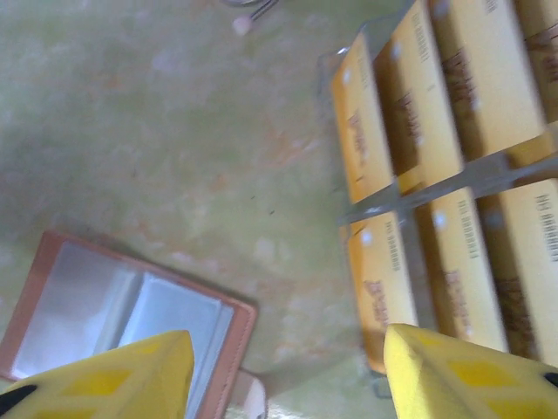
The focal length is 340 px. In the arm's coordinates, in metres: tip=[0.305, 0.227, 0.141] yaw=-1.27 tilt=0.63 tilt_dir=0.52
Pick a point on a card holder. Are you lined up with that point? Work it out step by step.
Card holder: pixel (132, 305)
Going straight down, the gripper lands at: (318, 301)
Gap right in the picture ≈ -0.127 m
Gap up in the picture ≈ -0.002 m
Picture right, in the arm's axes = (cos(yaw), sin(yaw)) = (cos(-1.27), sin(-1.27)) = (0.296, -0.955)
Picture up, in the arm's axes = (-sin(yaw), cos(yaw)) = (0.955, 0.296)
Move = gap right × picture right + gap up × picture up = -0.127 × (0.296, -0.955) + (-0.002) × (0.955, 0.296) = (-0.040, 0.121) m
Goal = tip + move = (0.305, 0.227) + (-0.040, 0.121) = (0.265, 0.348) m
Length of the move = √((-0.040)² + 0.121²) = 0.127 m
Lined up (within 0.02 m)? 0.127 ≥ 0.02, so no
